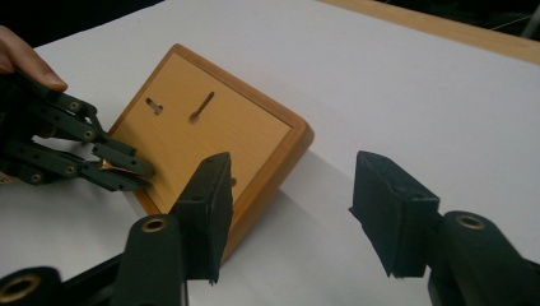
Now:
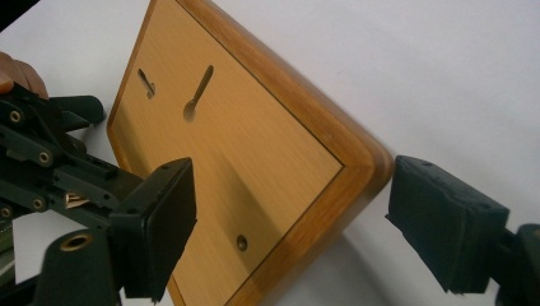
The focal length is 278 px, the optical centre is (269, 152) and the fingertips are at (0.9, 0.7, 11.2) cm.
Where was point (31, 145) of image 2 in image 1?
[80, 126]
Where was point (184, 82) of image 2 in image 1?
[189, 102]
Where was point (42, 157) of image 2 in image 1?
[87, 134]
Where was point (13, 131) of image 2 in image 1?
[68, 116]
